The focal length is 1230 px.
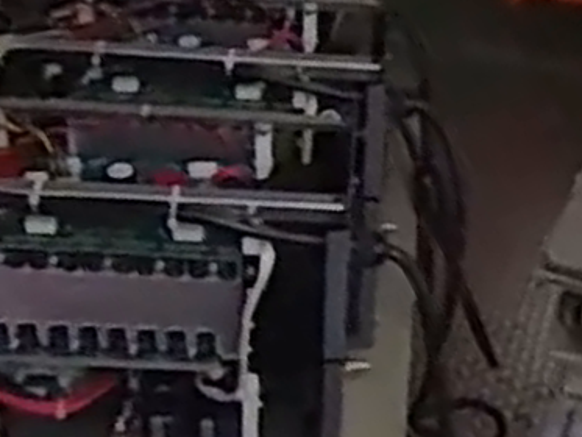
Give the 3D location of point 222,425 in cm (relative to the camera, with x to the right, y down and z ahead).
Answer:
(-5.9, 17.8, 107.7)

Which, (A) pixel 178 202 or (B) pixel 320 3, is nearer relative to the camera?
(A) pixel 178 202

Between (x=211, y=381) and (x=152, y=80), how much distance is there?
27.9cm

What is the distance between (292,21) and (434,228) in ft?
1.087

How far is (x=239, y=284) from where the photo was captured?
95.6cm

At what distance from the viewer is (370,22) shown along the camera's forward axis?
4.081 ft

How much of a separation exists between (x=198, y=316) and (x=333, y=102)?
0.775ft

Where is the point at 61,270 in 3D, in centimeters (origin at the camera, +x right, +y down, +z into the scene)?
(-17.7, 4.0, 97.0)

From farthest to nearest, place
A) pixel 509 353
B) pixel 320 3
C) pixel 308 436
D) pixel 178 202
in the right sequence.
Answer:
pixel 509 353
pixel 320 3
pixel 308 436
pixel 178 202

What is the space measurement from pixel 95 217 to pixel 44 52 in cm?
23.4

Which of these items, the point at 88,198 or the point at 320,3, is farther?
the point at 320,3

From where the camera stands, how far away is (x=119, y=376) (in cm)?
104.7

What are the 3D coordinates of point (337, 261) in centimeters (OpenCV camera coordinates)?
(3.5, 3.2, 91.8)

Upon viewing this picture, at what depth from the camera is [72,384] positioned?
1064 millimetres

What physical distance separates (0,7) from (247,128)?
328 mm

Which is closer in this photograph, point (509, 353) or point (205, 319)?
point (205, 319)

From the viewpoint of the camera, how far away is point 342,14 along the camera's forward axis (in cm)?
122.1

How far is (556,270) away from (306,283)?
11.19 inches

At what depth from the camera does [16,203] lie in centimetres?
92.8

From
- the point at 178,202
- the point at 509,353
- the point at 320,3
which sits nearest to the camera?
the point at 178,202

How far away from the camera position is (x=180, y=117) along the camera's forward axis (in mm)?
1067

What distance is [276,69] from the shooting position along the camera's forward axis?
43.46 inches

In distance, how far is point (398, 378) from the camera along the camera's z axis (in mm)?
1191
